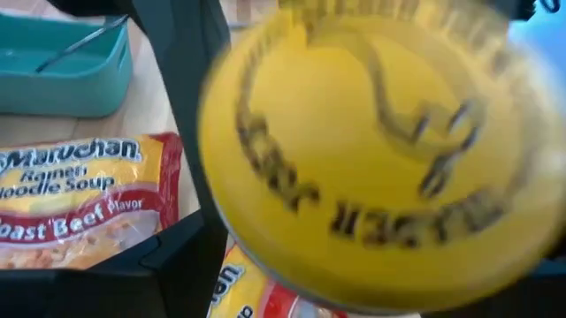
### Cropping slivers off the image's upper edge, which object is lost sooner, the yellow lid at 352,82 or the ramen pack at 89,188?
The yellow lid

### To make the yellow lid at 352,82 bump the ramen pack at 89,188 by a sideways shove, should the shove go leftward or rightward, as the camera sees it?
Leftward

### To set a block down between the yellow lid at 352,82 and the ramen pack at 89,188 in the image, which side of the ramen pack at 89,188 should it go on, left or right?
Right

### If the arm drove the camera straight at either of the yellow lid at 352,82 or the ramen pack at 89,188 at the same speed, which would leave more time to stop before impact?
The ramen pack

